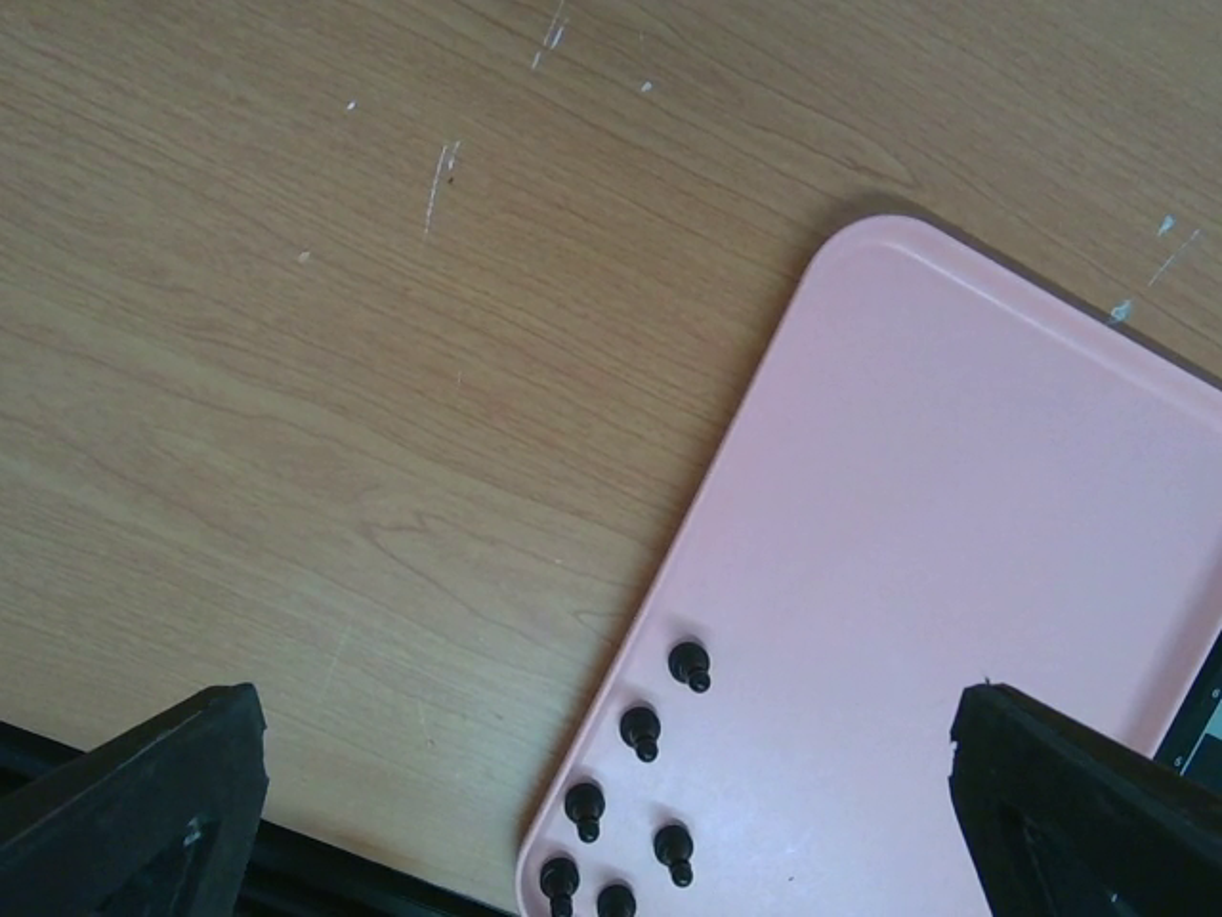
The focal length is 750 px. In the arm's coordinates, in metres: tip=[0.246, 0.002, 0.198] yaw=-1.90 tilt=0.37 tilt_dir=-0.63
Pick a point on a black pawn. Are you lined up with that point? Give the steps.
Black pawn: pixel (638, 726)
Going straight down, the gripper lands at: (554, 512)
Gap right in the picture ≈ 0.031 m
Gap up in the picture ≈ -0.081 m
Picture right, in the arm's axes = (cos(yaw), sin(yaw)) = (cos(-1.90), sin(-1.90)) = (-0.323, -0.946)
Picture up, in the arm's axes = (-sin(yaw), cos(yaw)) = (0.946, -0.323)
Move = gap right * picture right + gap up * picture up = 0.031 * (-0.323, -0.946) + (-0.081) * (0.946, -0.323) = (-0.087, -0.003) m
New position = tip + move = (0.246, 0.002) + (-0.087, -0.003) = (0.159, -0.001) m
Length of the move = sqrt((-0.087)^2 + (-0.003)^2) = 0.087 m
Lined up (within 0.02 m)? 0.087 >= 0.02, so no
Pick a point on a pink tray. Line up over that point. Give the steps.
Pink tray: pixel (961, 491)
Going straight down, the gripper lands at: (554, 512)
Gap right in the picture ≈ 0.160 m
Gap up in the picture ≈ 0.005 m
Picture right, in the arm's axes = (cos(yaw), sin(yaw)) = (cos(-1.90), sin(-1.90)) = (-0.323, -0.946)
Picture up, in the arm's axes = (-sin(yaw), cos(yaw)) = (0.946, -0.323)
Move = gap right * picture right + gap up * picture up = 0.160 * (-0.323, -0.946) + 0.005 * (0.946, -0.323) = (-0.047, -0.153) m
New position = tip + move = (0.246, 0.002) + (-0.047, -0.153) = (0.199, -0.151) m
Length of the move = sqrt((-0.047)^2 + (-0.153)^2) = 0.160 m
Lined up to begin with (within 0.02 m)? 0.160 >= 0.02, so no
